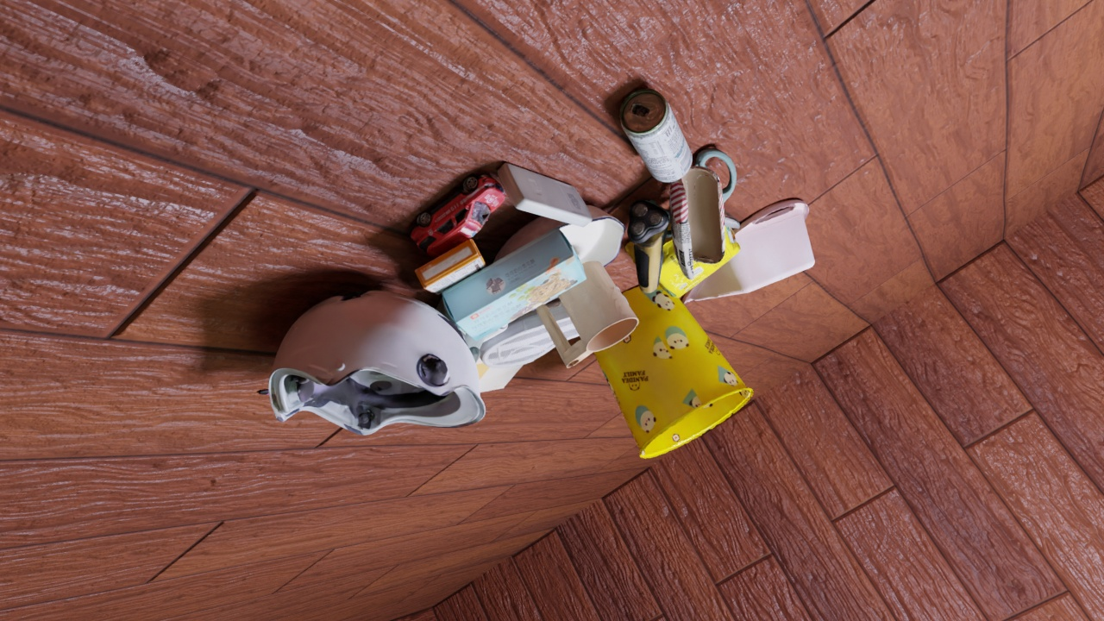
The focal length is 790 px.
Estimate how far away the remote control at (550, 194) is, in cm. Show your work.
Edge pixels: (497, 180), (590, 212)
True span across the line of sight ≈ 11.7 cm
Span in pixels = √((590 - 497)² + (212 - 180)²) = 98 px
Distance = focal length × true span / span in pixels = 790 × 11.7 / 98 = 94.3 cm
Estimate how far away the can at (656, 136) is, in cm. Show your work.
Edge pixels: (634, 91), (678, 180)
True span across the line of sight ≈ 11.9 cm
Span in pixels = √((678 - 634)² + (180 - 91)²) = 99 px
Distance = focal length × true span / span in pixels = 790 × 11.9 / 99 = 95.0 cm
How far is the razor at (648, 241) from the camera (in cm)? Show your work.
Edge pixels: (656, 204), (642, 290)
True span across the line of sight ≈ 12.6 cm
Span in pixels = √((656 - 642)² + (290 - 204)²) = 87 px
Distance = focal length × true span / span in pixels = 790 × 12.6 / 87 = 114.4 cm
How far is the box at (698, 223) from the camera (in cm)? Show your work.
Edge pixels: (693, 166), (693, 278)
True span across the line of sight ≈ 15.5 cm
Span in pixels = 278 - 166 = 112 px
Distance = focal length × true span / span in pixels = 790 × 15.5 / 112 = 109.3 cm
